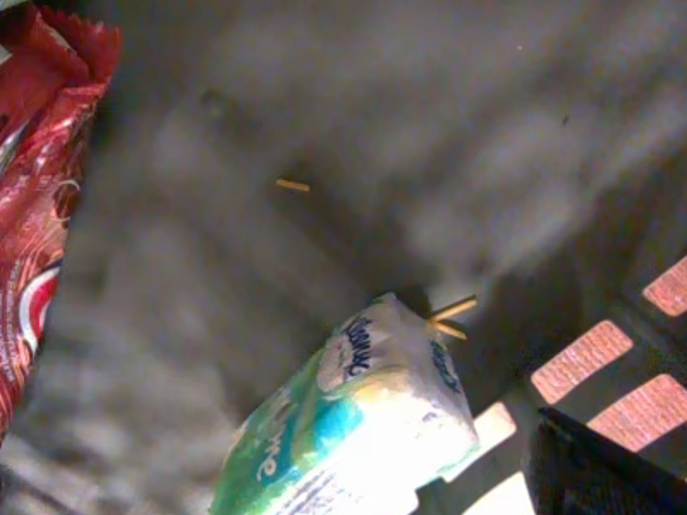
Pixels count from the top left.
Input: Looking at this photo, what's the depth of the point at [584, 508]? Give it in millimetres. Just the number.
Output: 79
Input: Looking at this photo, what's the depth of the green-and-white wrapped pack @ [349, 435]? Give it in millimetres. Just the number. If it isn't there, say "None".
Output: 130
